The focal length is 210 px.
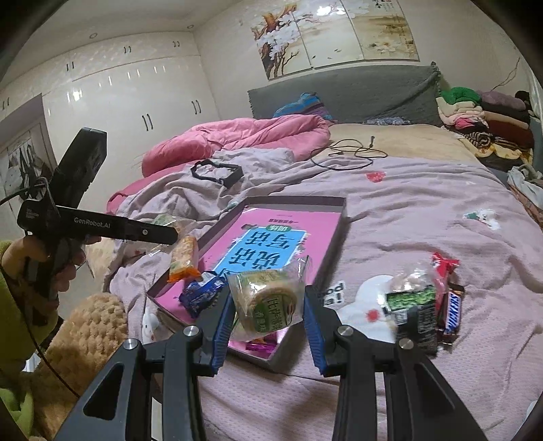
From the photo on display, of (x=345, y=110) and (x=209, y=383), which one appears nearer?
(x=209, y=383)

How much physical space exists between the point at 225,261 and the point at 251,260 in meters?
0.046

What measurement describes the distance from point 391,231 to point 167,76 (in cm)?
315.0

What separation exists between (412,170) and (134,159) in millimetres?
2553

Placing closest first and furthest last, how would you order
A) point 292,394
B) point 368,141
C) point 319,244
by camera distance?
1. point 292,394
2. point 319,244
3. point 368,141

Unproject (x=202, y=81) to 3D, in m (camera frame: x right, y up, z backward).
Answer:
(-1.011, 2.352, -2.386)

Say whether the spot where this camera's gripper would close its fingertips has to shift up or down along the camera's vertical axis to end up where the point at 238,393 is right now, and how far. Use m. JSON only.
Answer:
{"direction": "down", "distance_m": 0.116}

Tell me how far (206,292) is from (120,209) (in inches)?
14.85

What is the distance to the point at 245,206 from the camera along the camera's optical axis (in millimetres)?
452

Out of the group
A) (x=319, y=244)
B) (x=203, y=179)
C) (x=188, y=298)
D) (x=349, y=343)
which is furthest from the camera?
(x=203, y=179)

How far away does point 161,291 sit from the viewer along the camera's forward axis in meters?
0.297

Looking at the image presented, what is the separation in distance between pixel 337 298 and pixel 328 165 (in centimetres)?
50.2

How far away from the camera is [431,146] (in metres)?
0.688

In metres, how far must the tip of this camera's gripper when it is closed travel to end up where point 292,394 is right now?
0.111

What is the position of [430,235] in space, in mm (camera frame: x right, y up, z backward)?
(236, 2, -238)

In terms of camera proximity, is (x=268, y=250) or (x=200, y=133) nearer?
(x=268, y=250)

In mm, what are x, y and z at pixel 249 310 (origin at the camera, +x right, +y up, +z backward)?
(-10, -39, -104)

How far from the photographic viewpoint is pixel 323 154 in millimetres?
778

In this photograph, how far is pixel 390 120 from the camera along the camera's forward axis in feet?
4.460

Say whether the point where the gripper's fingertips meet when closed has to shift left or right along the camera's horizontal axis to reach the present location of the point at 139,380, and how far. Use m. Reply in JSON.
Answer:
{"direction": "left", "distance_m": 0.047}

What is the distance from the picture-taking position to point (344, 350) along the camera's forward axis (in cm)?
6.8

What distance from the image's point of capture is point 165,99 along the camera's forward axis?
2036 mm

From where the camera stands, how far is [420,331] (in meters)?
0.133

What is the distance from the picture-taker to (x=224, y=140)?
938 mm

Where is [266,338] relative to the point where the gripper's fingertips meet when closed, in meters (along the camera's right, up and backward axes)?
(-0.004, -0.064, -0.062)

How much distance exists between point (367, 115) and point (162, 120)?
237.2 cm

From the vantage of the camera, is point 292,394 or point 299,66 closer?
point 292,394
